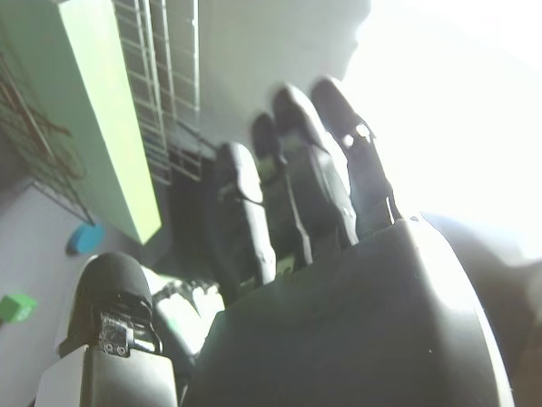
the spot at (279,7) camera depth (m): 0.327
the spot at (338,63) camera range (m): 0.347
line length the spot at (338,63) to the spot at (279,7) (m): 0.087
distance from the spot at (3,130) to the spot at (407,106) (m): 0.427
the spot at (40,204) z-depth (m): 0.357
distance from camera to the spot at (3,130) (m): 0.277
